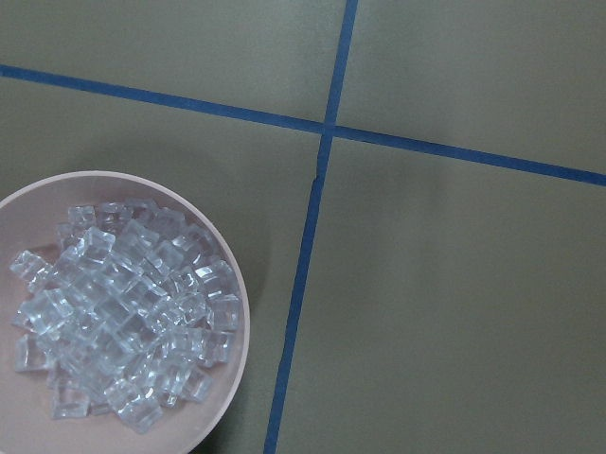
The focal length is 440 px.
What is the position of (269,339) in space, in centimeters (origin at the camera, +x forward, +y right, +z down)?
(38.0, -3.0, 9.9)

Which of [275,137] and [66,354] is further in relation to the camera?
[275,137]

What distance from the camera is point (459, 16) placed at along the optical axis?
39.2cm

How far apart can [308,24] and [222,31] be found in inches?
2.99

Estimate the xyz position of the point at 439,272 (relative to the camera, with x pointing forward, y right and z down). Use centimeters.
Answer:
(38.6, 11.9, 4.2)

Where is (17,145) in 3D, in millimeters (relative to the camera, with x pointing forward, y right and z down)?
(381, -250, -70)

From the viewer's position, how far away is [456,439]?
381mm

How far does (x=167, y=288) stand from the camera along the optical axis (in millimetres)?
325

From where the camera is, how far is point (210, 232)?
299 mm

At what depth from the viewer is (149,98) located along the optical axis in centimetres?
38.4

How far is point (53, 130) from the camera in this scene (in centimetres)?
38.2

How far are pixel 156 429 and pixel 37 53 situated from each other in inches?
13.16

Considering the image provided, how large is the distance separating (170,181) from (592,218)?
1.231ft

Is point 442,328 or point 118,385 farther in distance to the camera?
point 442,328

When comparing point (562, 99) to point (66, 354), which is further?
point (562, 99)

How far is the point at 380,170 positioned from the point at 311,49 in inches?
4.88

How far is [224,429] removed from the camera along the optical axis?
0.377m

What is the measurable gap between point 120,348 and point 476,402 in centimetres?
29.9

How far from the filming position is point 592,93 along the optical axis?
39.3cm

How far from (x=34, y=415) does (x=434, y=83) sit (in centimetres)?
41.7

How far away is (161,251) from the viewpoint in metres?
0.326
